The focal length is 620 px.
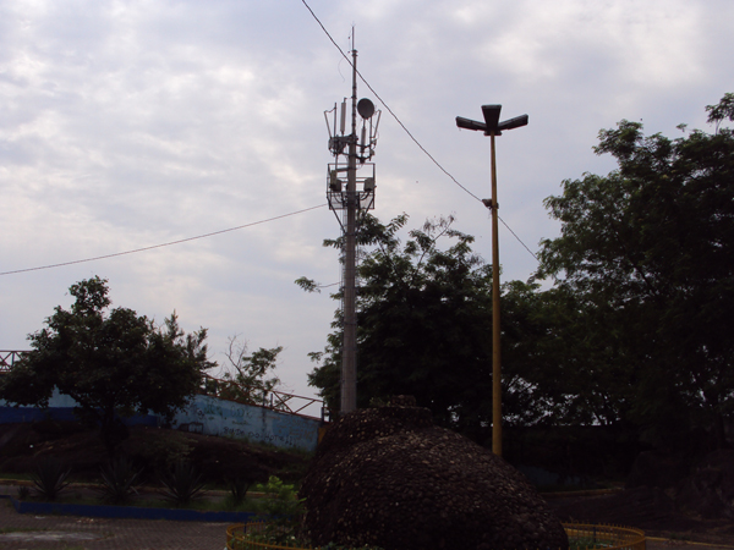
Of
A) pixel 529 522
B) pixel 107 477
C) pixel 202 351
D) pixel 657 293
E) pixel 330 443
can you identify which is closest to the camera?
pixel 529 522

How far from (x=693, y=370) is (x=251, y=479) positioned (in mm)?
13716

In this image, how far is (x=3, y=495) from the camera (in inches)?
602

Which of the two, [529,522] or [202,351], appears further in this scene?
[202,351]

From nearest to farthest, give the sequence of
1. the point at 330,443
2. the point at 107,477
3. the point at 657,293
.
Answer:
the point at 330,443
the point at 107,477
the point at 657,293

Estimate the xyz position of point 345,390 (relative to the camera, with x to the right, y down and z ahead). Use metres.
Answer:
(-0.52, 2.79, 14.98)

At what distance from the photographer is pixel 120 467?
47.6 ft

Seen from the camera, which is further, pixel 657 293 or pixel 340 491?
pixel 657 293

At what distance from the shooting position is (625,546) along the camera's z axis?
655 centimetres

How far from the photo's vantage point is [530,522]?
19.6ft

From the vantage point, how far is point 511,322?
20.9 metres

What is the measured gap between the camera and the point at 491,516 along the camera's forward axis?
589 cm

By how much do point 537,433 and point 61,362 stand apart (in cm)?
1604

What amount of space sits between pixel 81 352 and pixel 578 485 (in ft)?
60.2

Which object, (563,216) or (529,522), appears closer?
(529,522)

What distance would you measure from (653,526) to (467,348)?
24.2 ft

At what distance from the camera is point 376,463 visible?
6625 millimetres

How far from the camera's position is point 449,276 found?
21.6 m

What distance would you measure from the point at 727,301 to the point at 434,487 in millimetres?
11156

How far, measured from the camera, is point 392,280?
21.1 meters

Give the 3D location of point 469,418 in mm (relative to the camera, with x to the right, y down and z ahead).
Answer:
(3276, 4610, 19922)

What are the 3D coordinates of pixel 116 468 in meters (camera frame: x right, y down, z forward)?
(-5.86, 4.54, 14.55)

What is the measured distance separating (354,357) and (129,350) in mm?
6233
